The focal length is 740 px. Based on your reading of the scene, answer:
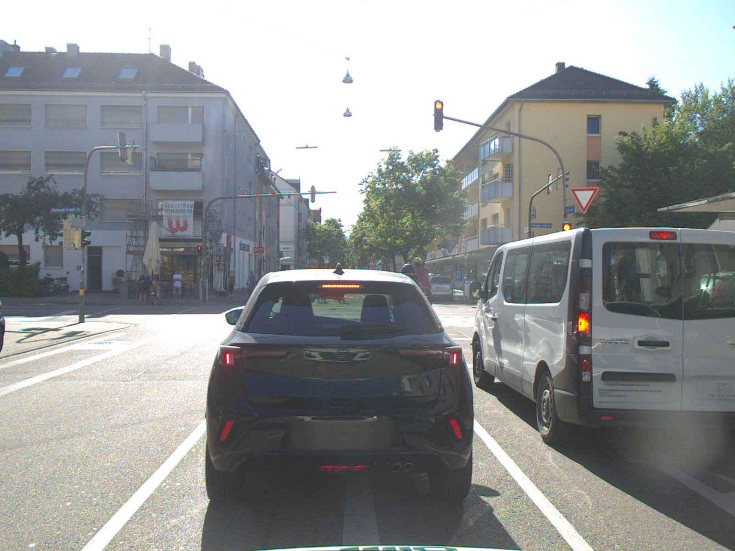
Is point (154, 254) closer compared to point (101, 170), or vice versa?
point (154, 254)

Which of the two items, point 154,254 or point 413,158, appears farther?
point 413,158

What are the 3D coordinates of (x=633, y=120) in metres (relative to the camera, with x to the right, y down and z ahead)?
(16.97, -9.40, 47.41)

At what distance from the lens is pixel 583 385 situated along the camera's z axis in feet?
20.7

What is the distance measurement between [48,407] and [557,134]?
43030 mm

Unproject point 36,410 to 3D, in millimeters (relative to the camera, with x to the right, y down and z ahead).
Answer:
(-3742, 1454, 8350)

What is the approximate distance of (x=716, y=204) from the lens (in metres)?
15.3

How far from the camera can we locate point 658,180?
39.3 m

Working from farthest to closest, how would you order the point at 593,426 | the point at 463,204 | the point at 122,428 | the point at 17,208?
the point at 463,204, the point at 17,208, the point at 122,428, the point at 593,426

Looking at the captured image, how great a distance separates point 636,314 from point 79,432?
527cm

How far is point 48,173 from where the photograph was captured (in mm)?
46533

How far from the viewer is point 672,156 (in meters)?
40.8

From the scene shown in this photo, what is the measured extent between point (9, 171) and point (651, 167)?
38.5 m

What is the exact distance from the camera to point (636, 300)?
250 inches

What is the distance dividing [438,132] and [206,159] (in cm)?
2742

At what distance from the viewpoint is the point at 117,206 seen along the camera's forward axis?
4665 centimetres

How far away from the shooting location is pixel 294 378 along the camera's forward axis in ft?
15.0

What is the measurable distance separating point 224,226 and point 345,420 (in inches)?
1734

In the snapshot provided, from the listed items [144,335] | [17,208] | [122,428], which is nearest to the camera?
[122,428]

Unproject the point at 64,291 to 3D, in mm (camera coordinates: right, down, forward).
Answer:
(-19009, 956, 46236)

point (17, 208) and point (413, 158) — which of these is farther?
point (413, 158)

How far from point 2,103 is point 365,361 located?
160 ft

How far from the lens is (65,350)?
15016 mm
